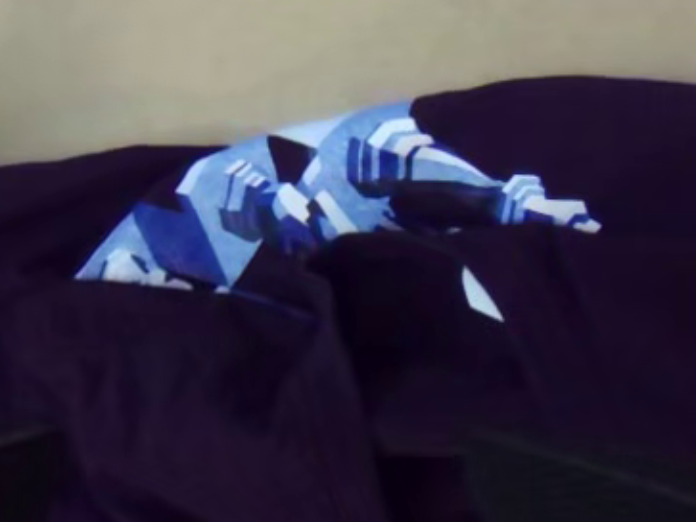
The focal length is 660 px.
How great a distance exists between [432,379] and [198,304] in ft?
0.321

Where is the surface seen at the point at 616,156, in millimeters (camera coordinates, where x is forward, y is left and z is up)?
(230, -101, 39)

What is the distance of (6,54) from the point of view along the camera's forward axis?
0.360 m

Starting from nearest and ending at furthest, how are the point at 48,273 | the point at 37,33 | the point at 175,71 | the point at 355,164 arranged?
the point at 355,164
the point at 48,273
the point at 175,71
the point at 37,33

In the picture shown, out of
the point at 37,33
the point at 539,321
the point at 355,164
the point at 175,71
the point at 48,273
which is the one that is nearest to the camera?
the point at 539,321

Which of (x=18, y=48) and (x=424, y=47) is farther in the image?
(x=18, y=48)

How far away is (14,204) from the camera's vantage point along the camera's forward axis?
0.964ft

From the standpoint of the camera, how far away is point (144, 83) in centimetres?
32.9

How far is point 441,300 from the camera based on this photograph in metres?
0.239

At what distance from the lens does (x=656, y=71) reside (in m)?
0.275

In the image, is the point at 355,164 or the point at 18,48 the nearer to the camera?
the point at 355,164

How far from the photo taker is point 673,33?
0.908ft

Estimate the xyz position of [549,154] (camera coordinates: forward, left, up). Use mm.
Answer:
(237, -76, 40)

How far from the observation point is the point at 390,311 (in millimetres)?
244

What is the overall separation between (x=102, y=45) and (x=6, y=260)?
13.5 centimetres

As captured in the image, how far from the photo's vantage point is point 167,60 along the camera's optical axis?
32.9 centimetres

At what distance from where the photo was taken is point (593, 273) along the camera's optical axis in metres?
0.219

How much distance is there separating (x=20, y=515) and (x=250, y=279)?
0.601 feet

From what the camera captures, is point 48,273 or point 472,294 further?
point 48,273

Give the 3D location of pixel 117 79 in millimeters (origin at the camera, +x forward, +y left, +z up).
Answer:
(334, 123, 100)

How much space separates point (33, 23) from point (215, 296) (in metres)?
0.239

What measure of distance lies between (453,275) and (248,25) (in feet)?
0.581

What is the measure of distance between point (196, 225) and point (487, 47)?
6.19 inches
